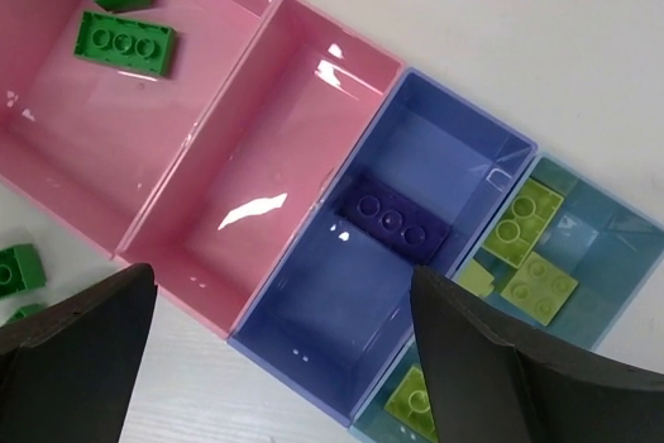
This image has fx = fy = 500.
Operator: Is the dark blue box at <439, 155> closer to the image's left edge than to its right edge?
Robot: No
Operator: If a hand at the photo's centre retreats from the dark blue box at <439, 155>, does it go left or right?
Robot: Left
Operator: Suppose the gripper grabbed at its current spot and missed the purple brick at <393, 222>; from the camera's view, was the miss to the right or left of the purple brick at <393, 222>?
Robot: Left
